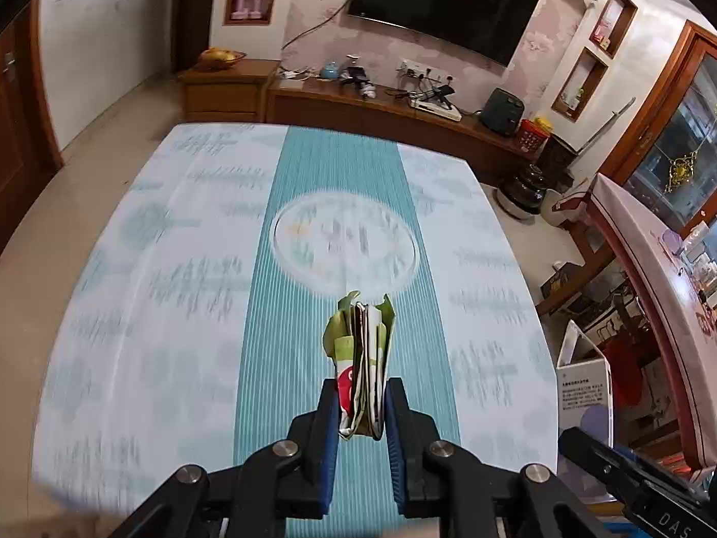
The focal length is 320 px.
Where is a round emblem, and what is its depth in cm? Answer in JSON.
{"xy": [345, 243], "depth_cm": 40.9}
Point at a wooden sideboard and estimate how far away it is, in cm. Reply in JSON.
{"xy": [374, 112], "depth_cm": 149.3}
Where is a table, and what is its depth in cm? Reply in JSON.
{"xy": [164, 292], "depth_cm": 31.1}
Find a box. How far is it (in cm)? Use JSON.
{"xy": [583, 394], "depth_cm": 14.7}
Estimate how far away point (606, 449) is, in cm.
11.7
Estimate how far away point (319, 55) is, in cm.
146.9
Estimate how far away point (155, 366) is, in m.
0.266
